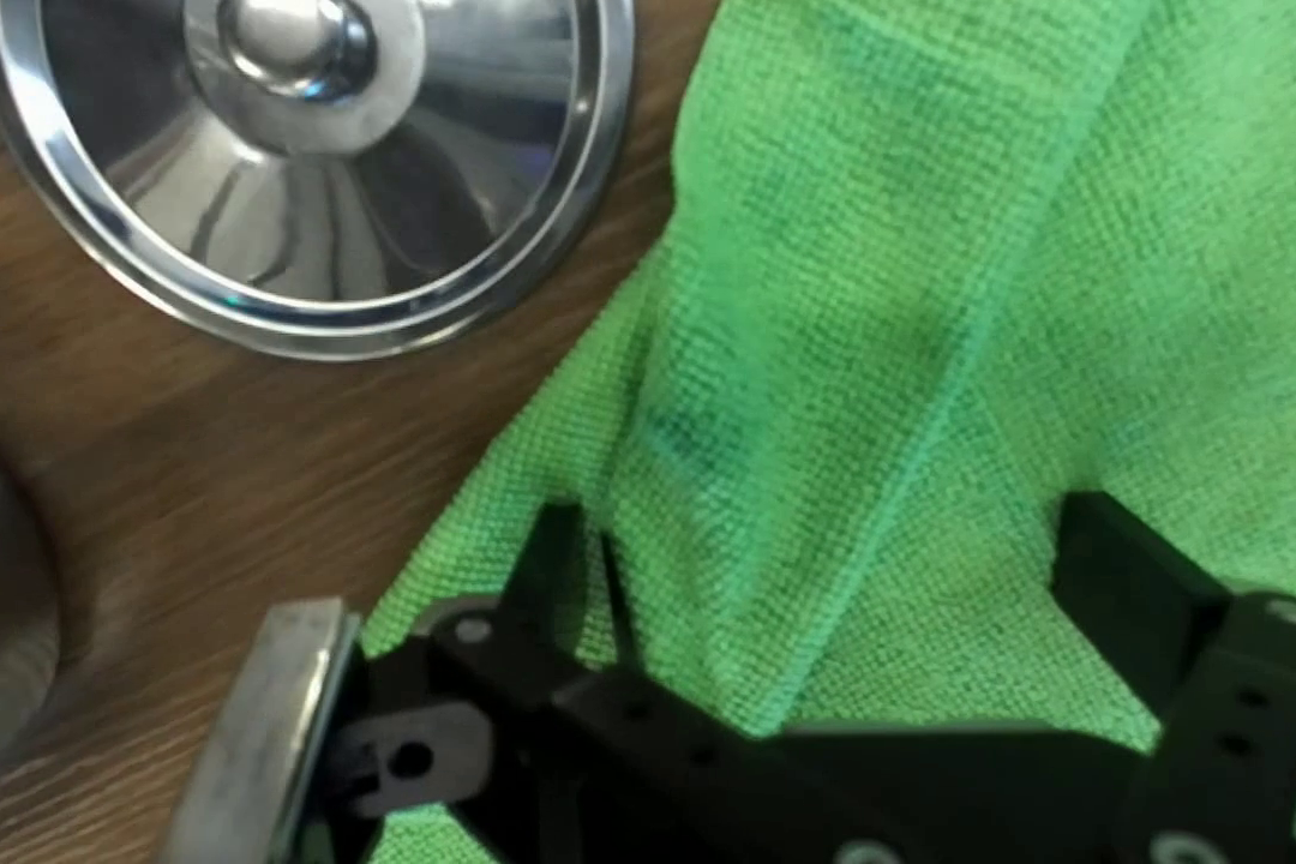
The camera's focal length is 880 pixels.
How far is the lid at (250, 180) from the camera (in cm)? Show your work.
Actual size ~ 9.2 cm
Edge pixels: (35, 180), (604, 180)
Size in pixels = 604 - 35 = 569 px
Distance = focal length * actual size / size in pixels = 880 * 9.2 / 569 = 14.2 cm
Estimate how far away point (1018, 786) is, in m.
0.087
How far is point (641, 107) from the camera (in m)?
0.144
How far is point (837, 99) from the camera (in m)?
0.136
